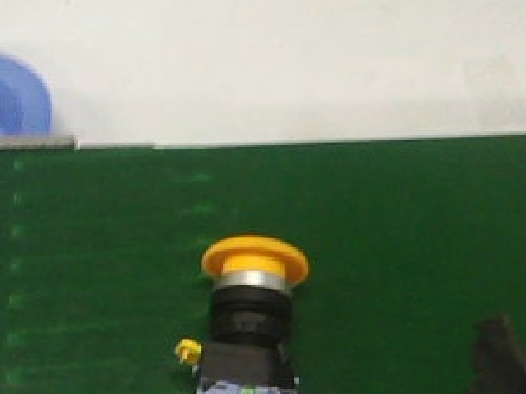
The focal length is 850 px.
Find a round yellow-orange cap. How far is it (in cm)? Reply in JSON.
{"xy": [232, 254], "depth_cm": 30.5}
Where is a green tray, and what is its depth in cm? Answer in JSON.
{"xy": [37, 289], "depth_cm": 31.6}
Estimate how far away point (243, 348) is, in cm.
28.8
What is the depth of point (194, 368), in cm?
30.0
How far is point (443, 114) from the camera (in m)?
0.447
